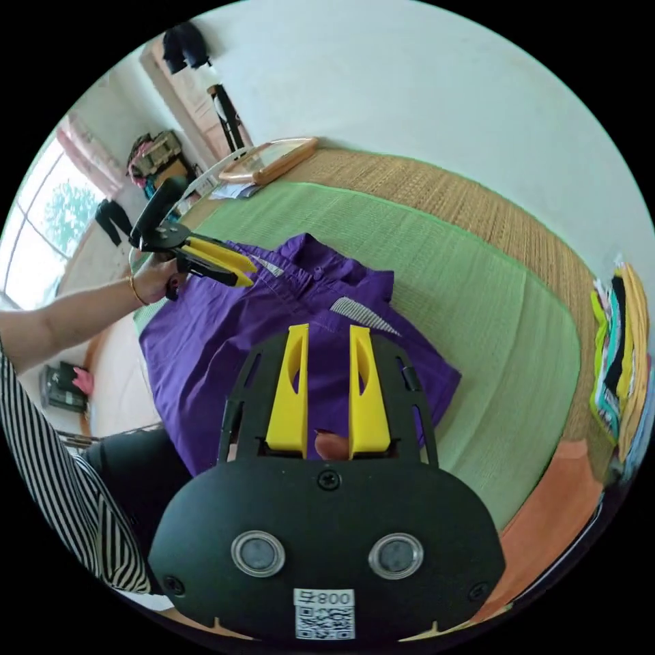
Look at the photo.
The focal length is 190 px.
What's the distance to the spot at pixel <449, 234> from the camera position? Answer: About 42.2 cm
What's the distance to the spot at pixel <491, 348> from the camera position? Answer: About 31.3 cm
What's the distance to the spot at pixel <316, 224> from the camera position? Answer: About 52.8 cm
What's the distance to the spot at pixel <441, 239> from the camera position? Answer: About 42.2 cm
What's the distance to the spot at pixel <205, 230> from the camera position? Answer: About 69.7 cm
